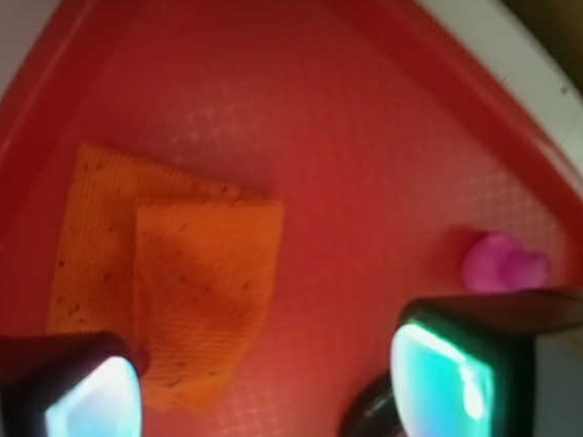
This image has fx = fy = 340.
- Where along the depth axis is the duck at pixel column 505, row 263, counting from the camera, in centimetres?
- Along the camera's viewing axis, the duck at pixel column 505, row 263 is 14.5 cm out.
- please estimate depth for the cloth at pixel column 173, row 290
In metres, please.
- The camera is separated from the cloth at pixel column 173, row 290 by 0.118 m.
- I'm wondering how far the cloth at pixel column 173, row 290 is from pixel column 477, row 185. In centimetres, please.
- The distance separating pixel column 477, row 185 and the cloth at pixel column 173, row 290 is roughly 13.4 cm.
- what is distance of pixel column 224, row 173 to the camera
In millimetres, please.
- From where the picture was taken, pixel column 224, row 173 is about 126 mm away.
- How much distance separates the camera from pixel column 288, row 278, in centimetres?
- From the viewpoint of this photo, pixel column 288, row 278 is 14.0 cm away.
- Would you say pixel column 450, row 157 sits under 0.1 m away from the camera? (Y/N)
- N
